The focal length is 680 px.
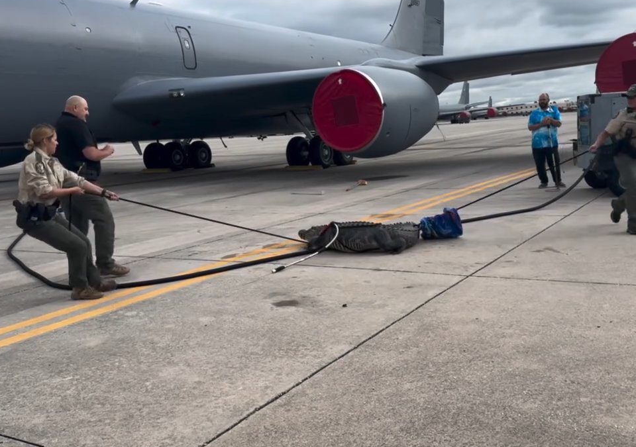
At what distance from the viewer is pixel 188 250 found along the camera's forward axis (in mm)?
6800

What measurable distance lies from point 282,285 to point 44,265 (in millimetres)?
2665

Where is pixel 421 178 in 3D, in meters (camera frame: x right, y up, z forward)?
(1.95, 0.85, 12.73)

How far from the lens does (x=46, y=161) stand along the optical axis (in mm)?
4885

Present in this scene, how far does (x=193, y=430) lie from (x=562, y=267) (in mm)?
3452

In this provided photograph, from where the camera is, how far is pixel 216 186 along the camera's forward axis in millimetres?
13064

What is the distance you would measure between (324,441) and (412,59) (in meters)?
13.5

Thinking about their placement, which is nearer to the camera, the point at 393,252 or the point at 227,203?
the point at 393,252

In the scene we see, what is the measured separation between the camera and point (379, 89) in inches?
462

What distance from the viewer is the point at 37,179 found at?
189 inches

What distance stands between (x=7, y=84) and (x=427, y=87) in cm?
755

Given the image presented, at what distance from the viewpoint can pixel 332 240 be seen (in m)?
6.24

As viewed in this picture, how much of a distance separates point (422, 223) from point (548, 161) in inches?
162

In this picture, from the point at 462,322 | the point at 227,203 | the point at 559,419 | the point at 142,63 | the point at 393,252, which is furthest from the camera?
the point at 142,63

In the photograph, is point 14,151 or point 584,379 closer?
point 584,379

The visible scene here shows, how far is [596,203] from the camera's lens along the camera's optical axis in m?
8.42

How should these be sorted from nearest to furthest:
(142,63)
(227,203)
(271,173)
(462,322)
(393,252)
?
(462,322) → (393,252) → (227,203) → (142,63) → (271,173)

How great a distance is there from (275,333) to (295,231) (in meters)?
3.53

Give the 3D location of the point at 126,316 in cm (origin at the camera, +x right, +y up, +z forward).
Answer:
(-128, -62, 457)

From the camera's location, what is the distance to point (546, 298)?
440cm

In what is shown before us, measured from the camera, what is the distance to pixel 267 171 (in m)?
16.3

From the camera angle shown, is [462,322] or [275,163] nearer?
[462,322]

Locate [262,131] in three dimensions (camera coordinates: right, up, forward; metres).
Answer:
(-1.37, 2.28, 16.76)
